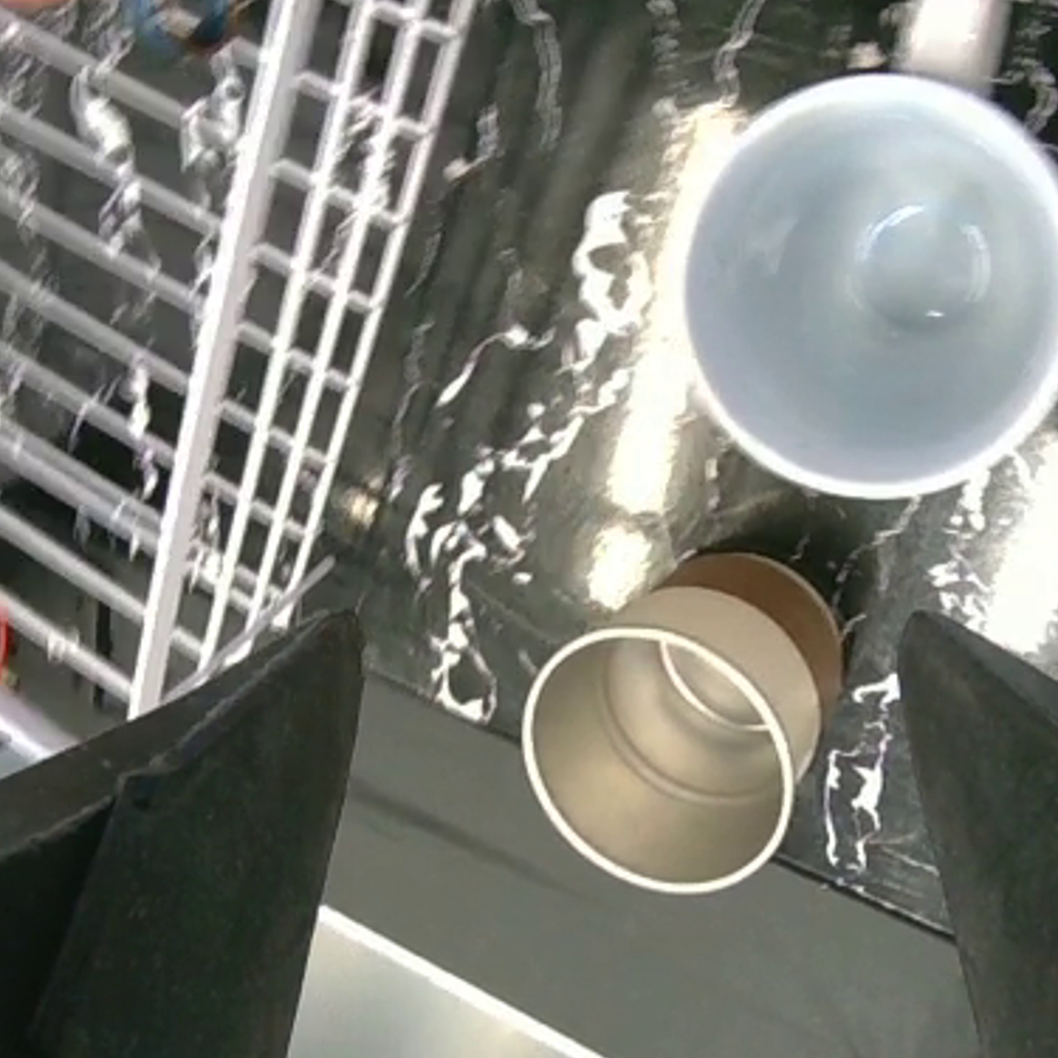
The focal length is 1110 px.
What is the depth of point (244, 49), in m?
0.378
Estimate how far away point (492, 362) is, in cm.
37.7
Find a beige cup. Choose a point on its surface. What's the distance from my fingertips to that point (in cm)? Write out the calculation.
Where the fingertips would meet: at (627, 638), depth ~ 14.9 cm
Beige cup: at (675, 720), depth ~ 35.9 cm
Forward = object depth - fingertip depth = 35.9 - 14.9 = 21.0 cm
Right of the fingertips ~ 1.3 cm
Down from the fingertips ~ 5.4 cm
Distance = sqrt(forward**2 + right**2 + down**2) = sqrt(21.0**2 + 1.3**2 + 5.4**2) = 21.7 cm
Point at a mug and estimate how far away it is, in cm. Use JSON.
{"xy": [884, 255], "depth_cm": 29.5}
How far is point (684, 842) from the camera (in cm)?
31.8
